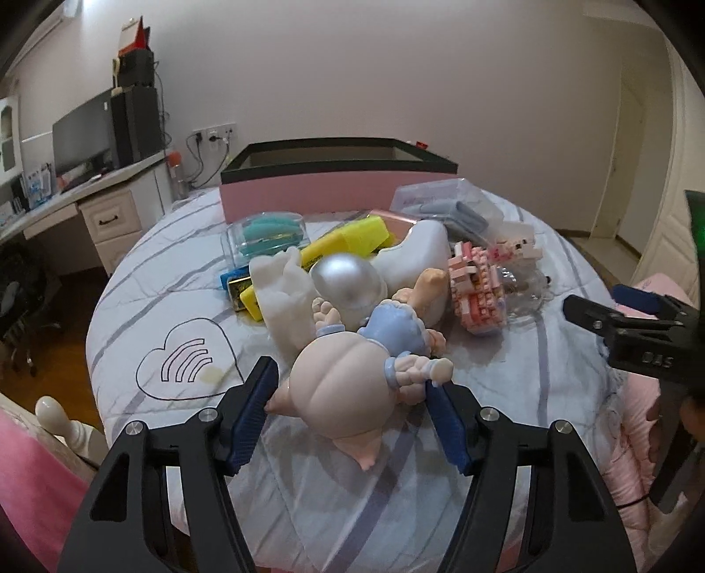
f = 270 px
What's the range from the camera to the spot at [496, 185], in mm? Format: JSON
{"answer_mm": 1619}
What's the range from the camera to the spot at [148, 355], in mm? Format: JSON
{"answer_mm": 126}
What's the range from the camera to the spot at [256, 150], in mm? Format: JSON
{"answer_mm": 420}
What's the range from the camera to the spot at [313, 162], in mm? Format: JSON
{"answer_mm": 255}
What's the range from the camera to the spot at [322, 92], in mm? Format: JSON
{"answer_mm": 1106}
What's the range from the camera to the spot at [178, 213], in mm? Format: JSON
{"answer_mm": 301}
